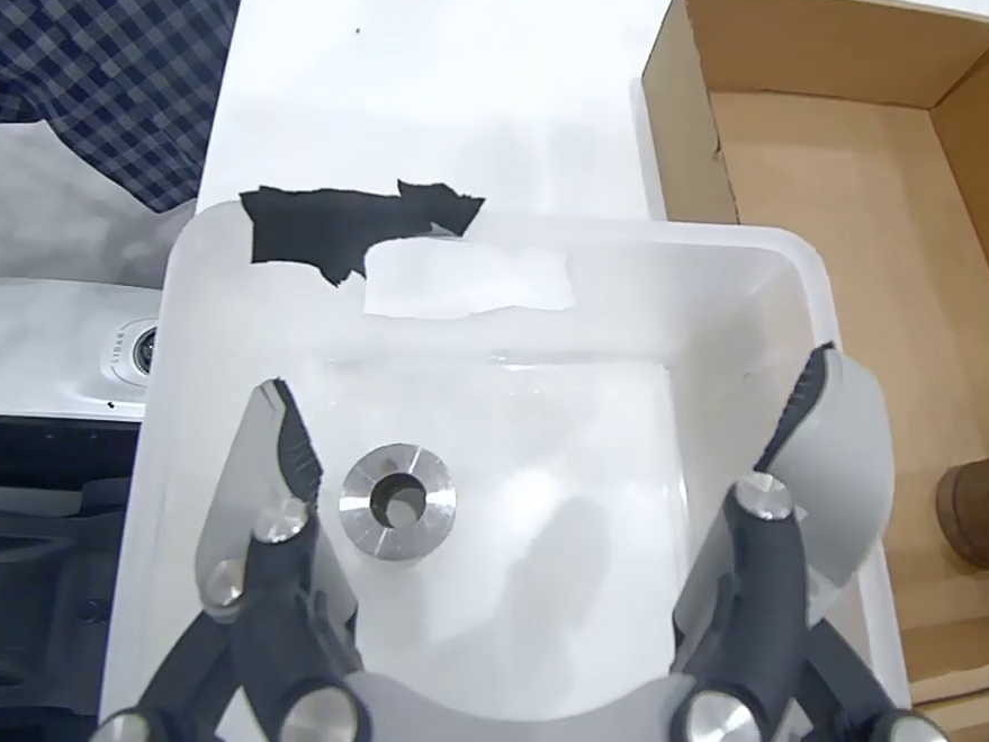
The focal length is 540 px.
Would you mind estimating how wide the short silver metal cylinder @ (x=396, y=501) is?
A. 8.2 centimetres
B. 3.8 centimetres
B. 3.8 centimetres
